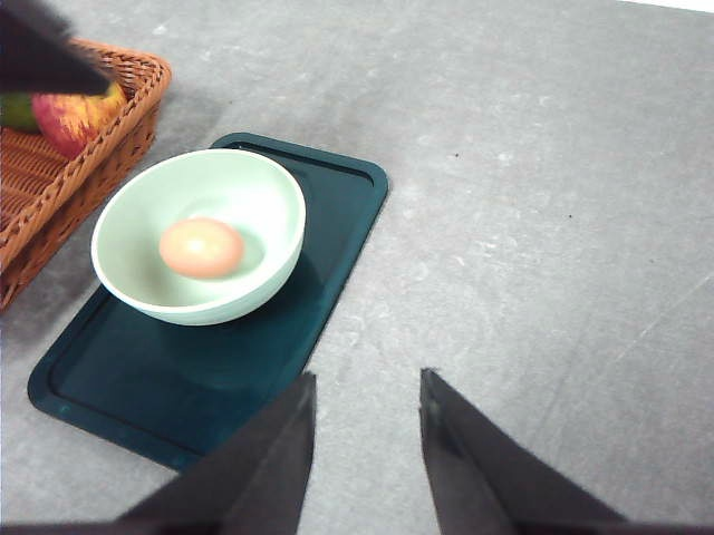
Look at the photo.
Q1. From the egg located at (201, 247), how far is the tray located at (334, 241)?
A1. 9.9 cm

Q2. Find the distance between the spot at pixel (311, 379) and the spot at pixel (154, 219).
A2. Approximately 27.6 cm.

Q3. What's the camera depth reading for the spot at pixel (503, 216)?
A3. I'd say 39.5 cm.

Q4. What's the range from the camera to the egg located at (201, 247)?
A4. Somewhere near 33.3 cm.

